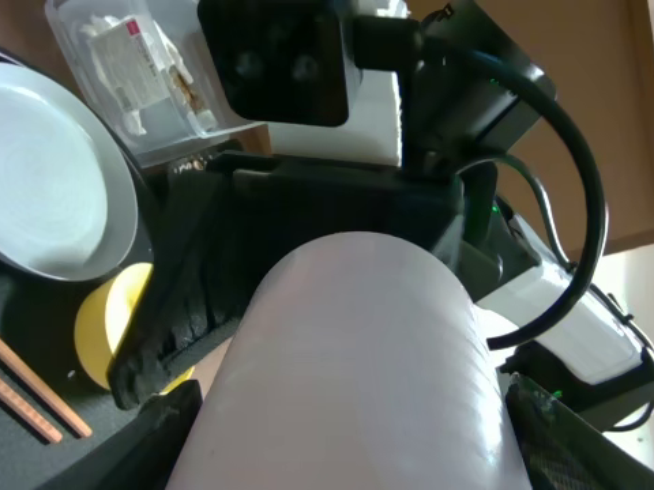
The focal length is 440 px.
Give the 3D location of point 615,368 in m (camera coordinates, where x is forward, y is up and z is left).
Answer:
(0.348, -0.102, -0.239)

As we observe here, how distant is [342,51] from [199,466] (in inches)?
4.36

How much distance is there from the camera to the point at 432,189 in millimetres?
143

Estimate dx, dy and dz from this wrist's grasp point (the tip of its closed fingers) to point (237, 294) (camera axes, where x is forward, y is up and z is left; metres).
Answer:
(0.073, 0.015, 0.039)

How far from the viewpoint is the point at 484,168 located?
224mm

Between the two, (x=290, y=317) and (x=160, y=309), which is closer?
(x=290, y=317)

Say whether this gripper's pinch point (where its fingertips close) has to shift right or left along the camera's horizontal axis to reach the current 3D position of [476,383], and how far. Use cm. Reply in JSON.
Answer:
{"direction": "right", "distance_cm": 2.1}

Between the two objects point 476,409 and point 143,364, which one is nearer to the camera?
point 476,409

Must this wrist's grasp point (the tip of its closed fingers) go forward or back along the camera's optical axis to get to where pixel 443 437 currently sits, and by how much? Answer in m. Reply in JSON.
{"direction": "back", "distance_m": 0.032}

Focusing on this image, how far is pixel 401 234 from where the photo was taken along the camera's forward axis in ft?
0.469

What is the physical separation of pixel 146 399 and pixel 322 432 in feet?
0.294

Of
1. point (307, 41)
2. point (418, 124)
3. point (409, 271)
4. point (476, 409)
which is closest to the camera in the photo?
point (476, 409)

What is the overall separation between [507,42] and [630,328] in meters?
0.292

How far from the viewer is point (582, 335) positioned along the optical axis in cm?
33.3

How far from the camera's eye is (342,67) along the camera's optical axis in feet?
0.433

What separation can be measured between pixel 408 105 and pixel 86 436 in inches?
13.78

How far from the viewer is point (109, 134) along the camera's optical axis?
0.464 m

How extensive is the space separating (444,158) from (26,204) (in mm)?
340

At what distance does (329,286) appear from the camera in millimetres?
91

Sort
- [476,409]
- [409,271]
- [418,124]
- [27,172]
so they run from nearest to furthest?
[476,409], [409,271], [418,124], [27,172]

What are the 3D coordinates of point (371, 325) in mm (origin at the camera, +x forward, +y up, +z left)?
(78, -14, -8)

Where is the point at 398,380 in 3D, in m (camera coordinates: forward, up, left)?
(0.069, -0.021, -0.011)

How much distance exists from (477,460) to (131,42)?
0.509 metres

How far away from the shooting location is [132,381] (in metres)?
0.126

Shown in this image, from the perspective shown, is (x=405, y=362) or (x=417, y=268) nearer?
(x=405, y=362)

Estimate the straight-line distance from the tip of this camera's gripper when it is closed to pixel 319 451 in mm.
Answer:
38

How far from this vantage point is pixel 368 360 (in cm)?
7.1
